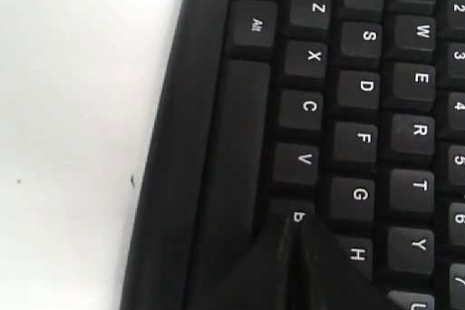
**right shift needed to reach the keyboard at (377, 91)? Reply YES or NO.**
YES

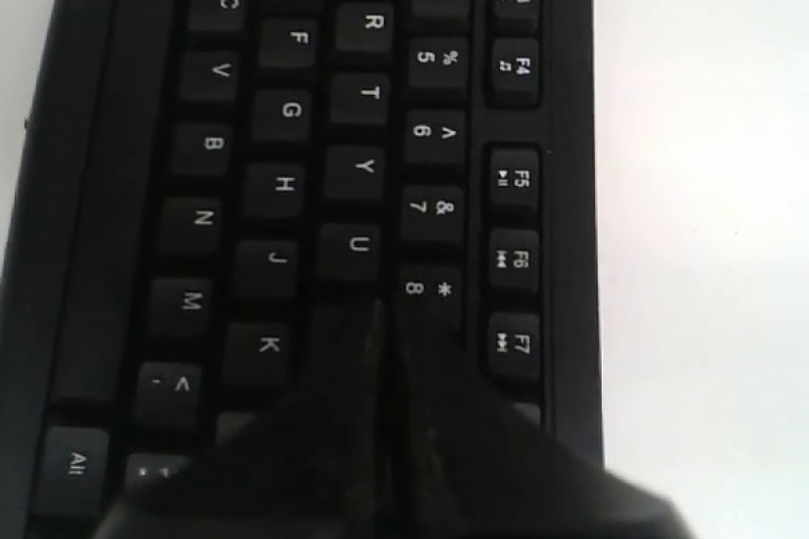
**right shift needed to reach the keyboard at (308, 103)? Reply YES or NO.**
NO

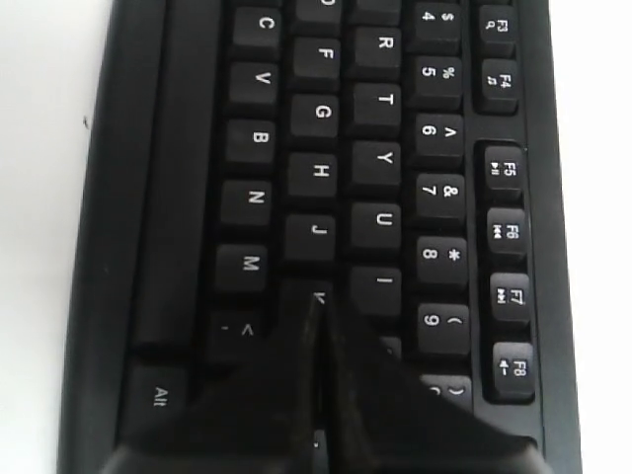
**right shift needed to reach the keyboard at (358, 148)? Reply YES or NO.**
YES

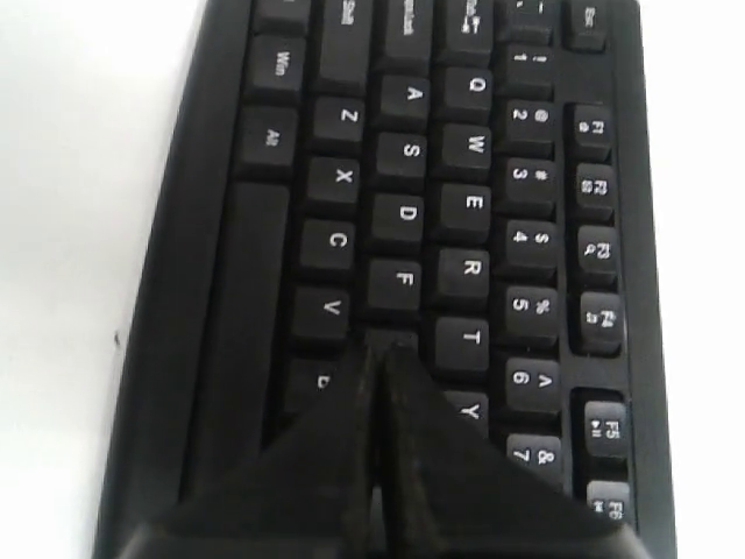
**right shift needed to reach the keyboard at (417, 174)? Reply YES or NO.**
YES

